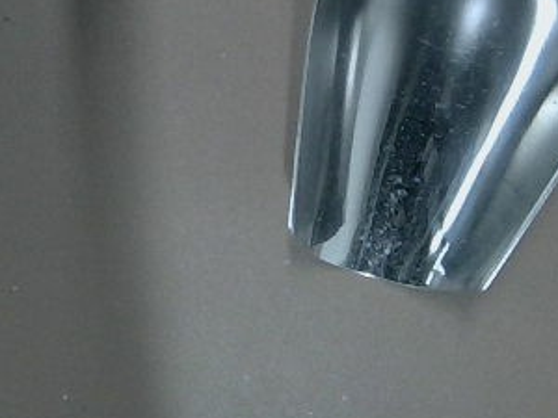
pixel 343,78 distance to camera - 28.4 centimeters
pixel 149,209 camera range - 30.6 centimeters
pixel 77,188 depth from viewpoint - 30.4 centimeters
distance camera to pixel 25,28 - 29.3 centimeters
pixel 385,363 distance to camera - 31.9 centimeters
